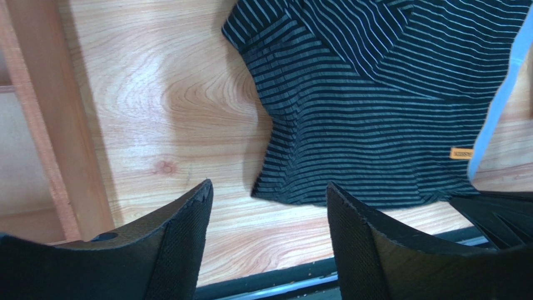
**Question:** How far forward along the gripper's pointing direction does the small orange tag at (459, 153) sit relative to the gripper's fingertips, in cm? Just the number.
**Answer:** 8.7

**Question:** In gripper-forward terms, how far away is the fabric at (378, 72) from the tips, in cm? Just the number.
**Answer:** 10.7

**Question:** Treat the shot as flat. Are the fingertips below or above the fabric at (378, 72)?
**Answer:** below

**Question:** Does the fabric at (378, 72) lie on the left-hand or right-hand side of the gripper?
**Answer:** right

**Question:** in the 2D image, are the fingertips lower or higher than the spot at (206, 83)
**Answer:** lower

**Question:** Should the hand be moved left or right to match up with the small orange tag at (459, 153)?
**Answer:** right

